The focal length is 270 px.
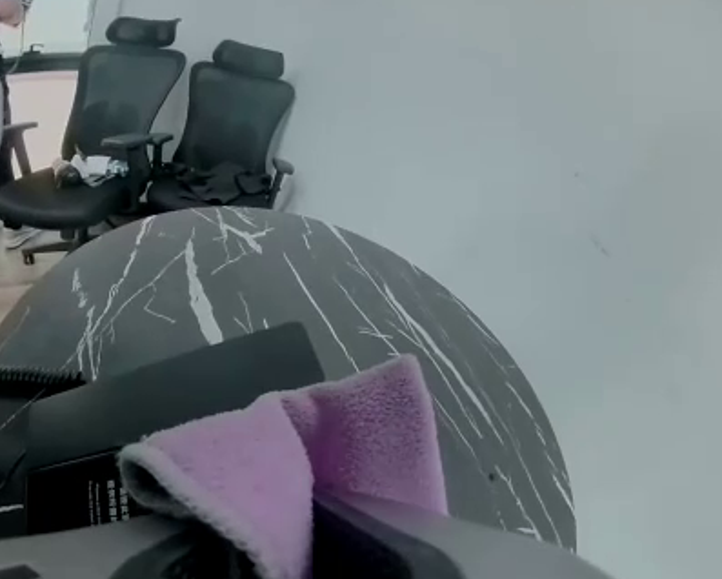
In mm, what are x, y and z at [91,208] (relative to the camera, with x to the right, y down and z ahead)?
(-841, -327, 644)

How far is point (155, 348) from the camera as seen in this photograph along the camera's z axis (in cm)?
18.8

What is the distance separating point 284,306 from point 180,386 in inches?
7.97

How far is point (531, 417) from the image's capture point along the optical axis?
1.405 feet

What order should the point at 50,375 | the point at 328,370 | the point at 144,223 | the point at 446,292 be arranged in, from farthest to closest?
the point at 446,292 → the point at 144,223 → the point at 328,370 → the point at 50,375

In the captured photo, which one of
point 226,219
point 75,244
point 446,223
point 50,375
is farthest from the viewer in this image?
point 75,244

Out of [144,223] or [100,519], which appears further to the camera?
[144,223]

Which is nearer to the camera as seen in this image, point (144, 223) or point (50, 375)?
point (50, 375)

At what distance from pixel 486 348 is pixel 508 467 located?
24.3cm

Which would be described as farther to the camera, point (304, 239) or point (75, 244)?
point (75, 244)

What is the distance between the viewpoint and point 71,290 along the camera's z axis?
180mm

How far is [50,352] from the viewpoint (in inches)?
5.06

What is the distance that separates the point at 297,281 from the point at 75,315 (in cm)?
26.5

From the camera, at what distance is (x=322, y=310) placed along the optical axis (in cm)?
34.6

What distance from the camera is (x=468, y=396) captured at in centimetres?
37.0

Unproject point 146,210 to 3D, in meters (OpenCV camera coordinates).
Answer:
(-0.830, -0.369, 0.908)

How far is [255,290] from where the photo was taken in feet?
1.03

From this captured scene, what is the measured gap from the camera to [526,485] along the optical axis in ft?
0.98

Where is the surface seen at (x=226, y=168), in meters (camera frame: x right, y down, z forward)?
(-0.597, -0.600, 1.190)

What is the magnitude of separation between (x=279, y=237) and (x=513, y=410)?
0.47 meters

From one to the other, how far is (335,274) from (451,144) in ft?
1.73

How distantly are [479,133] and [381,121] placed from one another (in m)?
0.36

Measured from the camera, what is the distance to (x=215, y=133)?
3.801 feet
